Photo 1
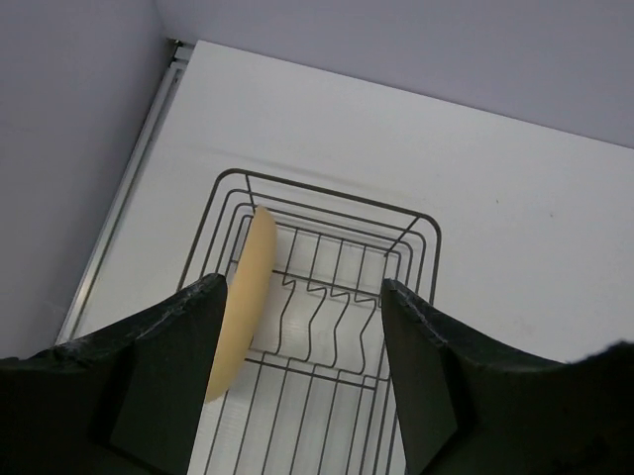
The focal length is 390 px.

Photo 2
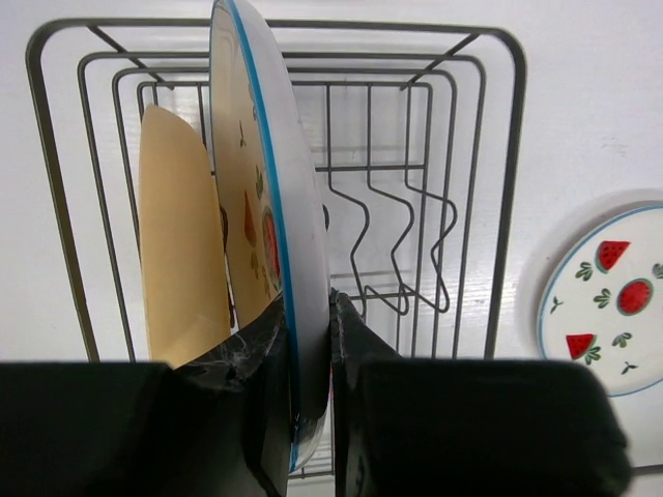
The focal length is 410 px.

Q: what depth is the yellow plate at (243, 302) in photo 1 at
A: ~31.0 centimeters
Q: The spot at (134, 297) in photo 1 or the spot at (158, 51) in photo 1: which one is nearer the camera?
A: the spot at (134, 297) in photo 1
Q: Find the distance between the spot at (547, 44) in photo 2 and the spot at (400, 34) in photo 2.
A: ~12.2 centimeters
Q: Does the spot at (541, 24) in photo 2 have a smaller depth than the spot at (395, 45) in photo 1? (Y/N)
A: Y
